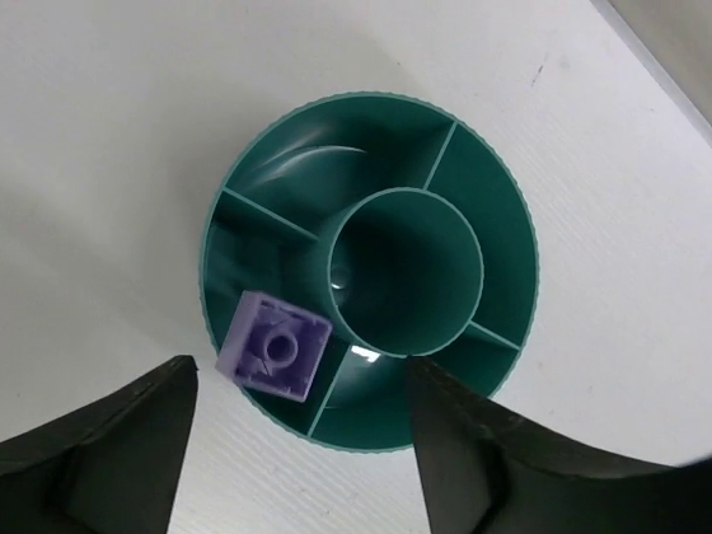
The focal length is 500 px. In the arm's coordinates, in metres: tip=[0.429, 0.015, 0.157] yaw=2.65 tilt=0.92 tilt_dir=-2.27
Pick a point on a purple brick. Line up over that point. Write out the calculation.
Purple brick: pixel (275, 346)
Where the gripper would land: (270, 353)
Gap right in the picture ≈ 0.002 m
Gap up in the picture ≈ 0.002 m
Picture right, in the arm's axes = (cos(yaw), sin(yaw)) = (cos(2.65), sin(2.65)) = (-0.882, 0.472)
Picture up, in the arm's axes = (-sin(yaw), cos(yaw)) = (-0.472, -0.882)
Move = gap right · picture right + gap up · picture up = 0.002 · (-0.882, 0.472) + 0.002 · (-0.472, -0.882) = (-0.003, -0.001) m
Goal = tip + move = (0.429, 0.015) + (-0.003, -0.001) = (0.426, 0.014) m
Distance to move = √((-0.003)² + (-0.001)²) = 0.003 m
Lined up before moving (within 0.02 m)? 0.003 < 0.02, so yes
